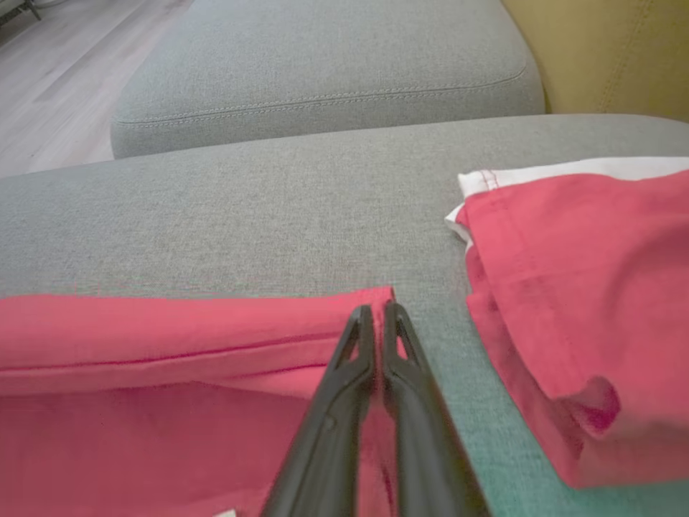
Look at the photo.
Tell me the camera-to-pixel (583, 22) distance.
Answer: It's about 34.9 cm away.
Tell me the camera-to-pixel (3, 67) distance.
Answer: It's about 181.1 cm away.
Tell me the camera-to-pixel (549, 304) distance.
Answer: It's about 11.9 cm away.
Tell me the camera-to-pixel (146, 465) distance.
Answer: It's about 13.3 cm away.
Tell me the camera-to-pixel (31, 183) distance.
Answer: It's about 31.0 cm away.
